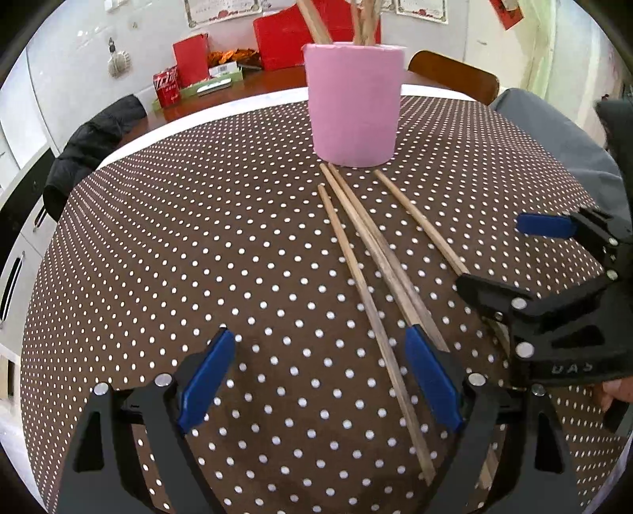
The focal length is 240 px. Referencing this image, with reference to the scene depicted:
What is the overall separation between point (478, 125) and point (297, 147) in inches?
11.57

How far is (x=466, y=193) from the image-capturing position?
0.566 ft

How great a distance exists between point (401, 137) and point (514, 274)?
0.603ft

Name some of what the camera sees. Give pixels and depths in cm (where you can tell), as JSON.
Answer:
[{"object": "pink cup", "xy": [353, 105], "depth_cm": 15.9}, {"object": "chopsticks", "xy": [312, 19]}]

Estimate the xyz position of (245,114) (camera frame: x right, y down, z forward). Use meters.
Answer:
(-0.110, -0.228, 0.306)

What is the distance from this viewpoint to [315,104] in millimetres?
173

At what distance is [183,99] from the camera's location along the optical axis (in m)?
0.48

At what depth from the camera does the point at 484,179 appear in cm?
18.6

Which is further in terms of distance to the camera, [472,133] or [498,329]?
[472,133]

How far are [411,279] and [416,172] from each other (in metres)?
0.11

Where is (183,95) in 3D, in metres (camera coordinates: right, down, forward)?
(-0.393, -0.494, 0.497)

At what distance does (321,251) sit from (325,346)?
60 mm

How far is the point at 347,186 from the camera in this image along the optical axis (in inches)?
7.12

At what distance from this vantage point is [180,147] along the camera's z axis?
25.9cm

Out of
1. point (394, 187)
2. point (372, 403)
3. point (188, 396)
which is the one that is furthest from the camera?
point (394, 187)

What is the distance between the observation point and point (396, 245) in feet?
0.49

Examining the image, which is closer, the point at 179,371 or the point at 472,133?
the point at 179,371

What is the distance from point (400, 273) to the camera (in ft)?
0.45
